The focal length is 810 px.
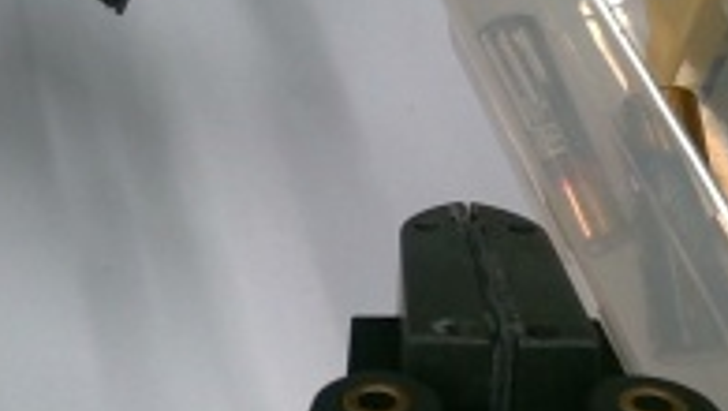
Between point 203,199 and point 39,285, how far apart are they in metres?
0.066

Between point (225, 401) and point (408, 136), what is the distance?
115 millimetres

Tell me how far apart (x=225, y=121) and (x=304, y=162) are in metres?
0.037

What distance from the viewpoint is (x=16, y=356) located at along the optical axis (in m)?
0.286

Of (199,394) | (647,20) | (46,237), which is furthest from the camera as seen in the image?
(46,237)

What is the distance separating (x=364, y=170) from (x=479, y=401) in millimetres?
219

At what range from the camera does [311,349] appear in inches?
10.80

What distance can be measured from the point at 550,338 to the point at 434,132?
223 mm

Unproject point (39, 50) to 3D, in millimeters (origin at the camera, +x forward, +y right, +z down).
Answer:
(337, -134, -64)

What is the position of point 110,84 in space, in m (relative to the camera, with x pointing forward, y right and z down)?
(0.327, -0.101, -0.048)

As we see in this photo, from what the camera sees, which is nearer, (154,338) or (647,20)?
(647,20)

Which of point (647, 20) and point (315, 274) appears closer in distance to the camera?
point (647, 20)

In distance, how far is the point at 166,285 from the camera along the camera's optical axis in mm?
290

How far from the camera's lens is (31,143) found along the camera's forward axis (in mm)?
320

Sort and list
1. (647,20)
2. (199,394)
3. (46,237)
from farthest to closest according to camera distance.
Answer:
(46,237) → (199,394) → (647,20)

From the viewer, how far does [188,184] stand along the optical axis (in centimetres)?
30.5

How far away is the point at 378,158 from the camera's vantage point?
300mm

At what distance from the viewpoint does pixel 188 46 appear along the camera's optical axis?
0.330 m

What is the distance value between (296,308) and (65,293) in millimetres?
85

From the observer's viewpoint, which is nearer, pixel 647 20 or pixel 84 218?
pixel 647 20

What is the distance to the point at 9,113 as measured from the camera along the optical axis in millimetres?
327

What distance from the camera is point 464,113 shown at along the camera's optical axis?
0.304 metres

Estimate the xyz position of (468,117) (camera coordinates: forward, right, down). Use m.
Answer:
(0.303, 0.039, -0.033)
